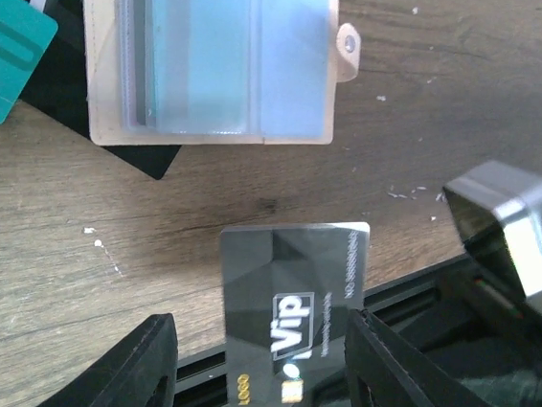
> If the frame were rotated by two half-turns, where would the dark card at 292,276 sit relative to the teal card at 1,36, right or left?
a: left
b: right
b
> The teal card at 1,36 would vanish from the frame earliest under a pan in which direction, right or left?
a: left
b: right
b
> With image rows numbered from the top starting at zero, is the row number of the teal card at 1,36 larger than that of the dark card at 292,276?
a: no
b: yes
a
